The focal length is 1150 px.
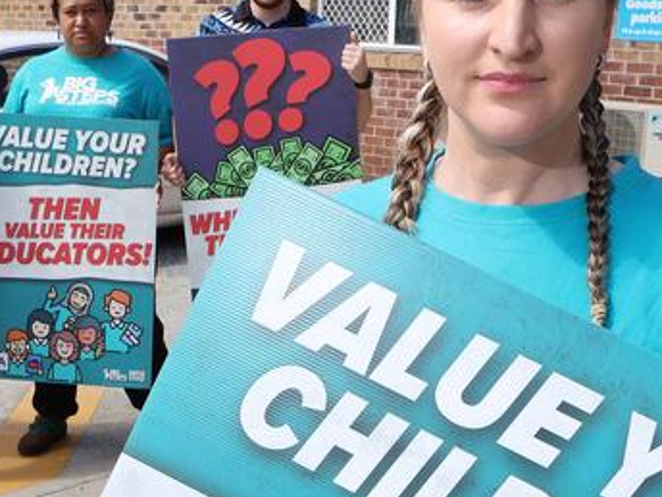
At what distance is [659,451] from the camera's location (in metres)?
1.20

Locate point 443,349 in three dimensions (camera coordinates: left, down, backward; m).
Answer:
(-0.12, 0.11, -1.25)

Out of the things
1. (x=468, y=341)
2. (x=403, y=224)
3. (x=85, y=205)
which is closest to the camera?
(x=468, y=341)

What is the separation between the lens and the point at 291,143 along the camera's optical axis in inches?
178

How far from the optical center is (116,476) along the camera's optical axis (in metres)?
1.31

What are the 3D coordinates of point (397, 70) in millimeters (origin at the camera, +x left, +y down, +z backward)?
(-617, -1671, -11011)

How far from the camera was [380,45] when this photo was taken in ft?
36.9

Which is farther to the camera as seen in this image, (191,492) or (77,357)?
(77,357)

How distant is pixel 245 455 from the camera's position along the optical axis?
1285 mm

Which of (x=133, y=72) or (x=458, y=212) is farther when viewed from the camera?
(x=133, y=72)

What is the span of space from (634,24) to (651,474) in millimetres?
8923

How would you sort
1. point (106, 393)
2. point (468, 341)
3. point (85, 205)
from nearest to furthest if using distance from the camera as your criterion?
point (468, 341) → point (85, 205) → point (106, 393)

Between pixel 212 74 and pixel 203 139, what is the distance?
0.26 metres

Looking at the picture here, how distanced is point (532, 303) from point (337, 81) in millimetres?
3366

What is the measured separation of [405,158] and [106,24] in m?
3.32

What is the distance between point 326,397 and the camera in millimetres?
1266

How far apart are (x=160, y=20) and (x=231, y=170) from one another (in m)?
9.08

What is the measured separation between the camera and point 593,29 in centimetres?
130

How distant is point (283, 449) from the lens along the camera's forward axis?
127 cm

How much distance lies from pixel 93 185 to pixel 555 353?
11.9 feet

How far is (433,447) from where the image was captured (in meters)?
1.25

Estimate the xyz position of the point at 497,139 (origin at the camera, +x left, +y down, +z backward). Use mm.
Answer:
(-186, -122, -1323)

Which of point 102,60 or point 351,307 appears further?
point 102,60
